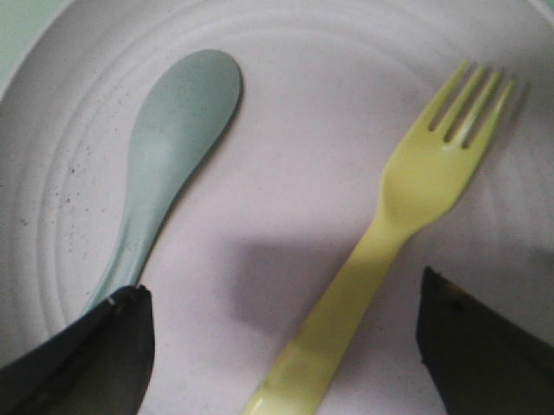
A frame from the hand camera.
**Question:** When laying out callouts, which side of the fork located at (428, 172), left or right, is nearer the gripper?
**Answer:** left

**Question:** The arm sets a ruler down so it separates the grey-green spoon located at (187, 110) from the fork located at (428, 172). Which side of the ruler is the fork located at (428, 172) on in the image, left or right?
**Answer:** right

